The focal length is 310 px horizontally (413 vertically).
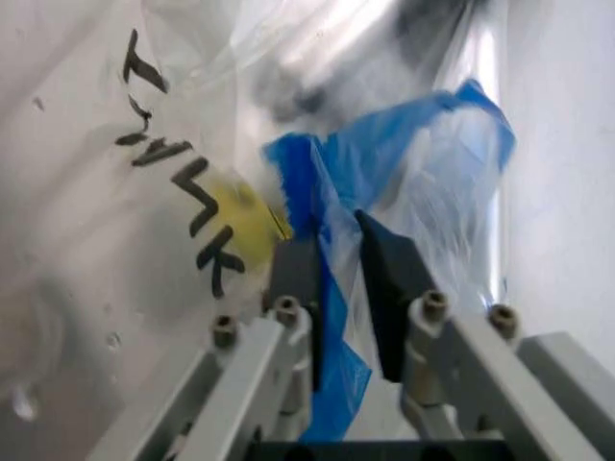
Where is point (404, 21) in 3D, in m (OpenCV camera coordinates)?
(0.072, -0.114, 0.221)

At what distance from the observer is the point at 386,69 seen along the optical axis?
231 millimetres

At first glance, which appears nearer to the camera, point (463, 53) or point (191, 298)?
point (463, 53)

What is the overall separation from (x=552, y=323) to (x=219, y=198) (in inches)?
10.70

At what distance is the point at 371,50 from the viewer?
9.12 inches

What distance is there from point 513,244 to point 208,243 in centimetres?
24.9

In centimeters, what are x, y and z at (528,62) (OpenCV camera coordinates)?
(16.5, -9.3, 22.3)

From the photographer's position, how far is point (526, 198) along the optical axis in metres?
0.228

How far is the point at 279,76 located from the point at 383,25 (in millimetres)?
87

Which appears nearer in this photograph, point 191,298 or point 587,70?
point 587,70

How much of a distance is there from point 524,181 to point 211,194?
0.822 feet

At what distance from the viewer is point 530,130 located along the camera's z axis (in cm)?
22.5

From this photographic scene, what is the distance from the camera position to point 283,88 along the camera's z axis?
25.5 cm

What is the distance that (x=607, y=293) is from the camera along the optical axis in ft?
0.695

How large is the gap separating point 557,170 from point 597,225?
0.122 feet

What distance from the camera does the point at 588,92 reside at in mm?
210

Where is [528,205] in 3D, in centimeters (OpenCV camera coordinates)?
(16.7, -1.6, 22.8)

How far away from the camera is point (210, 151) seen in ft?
0.917

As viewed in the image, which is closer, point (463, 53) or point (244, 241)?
point (463, 53)

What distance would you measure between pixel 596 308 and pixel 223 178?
0.292m

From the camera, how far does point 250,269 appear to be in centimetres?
27.1
